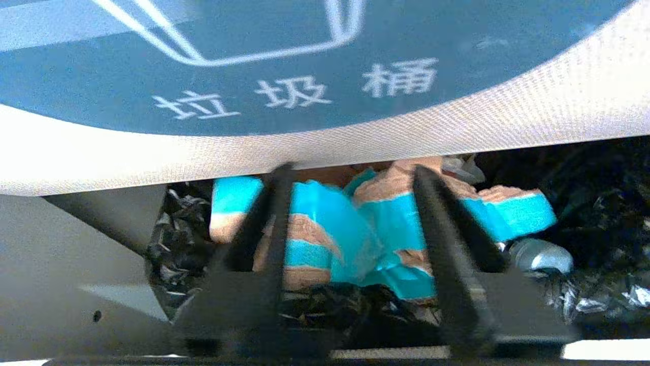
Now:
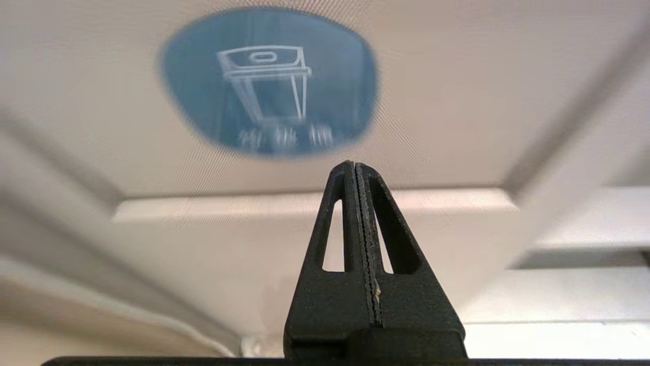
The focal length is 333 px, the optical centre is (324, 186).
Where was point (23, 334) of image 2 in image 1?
out of view
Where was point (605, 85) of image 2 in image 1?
out of view
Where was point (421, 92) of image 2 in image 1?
out of view
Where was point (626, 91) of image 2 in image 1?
out of view
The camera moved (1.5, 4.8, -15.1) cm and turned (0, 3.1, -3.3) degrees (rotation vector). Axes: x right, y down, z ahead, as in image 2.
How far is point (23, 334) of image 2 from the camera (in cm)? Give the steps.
In image 1: out of view, so can't triangulate
Estimated depth ≈ 30.4 cm
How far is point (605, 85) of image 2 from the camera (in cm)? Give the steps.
In image 1: out of view, so can't triangulate
Estimated depth ≈ 16.4 cm
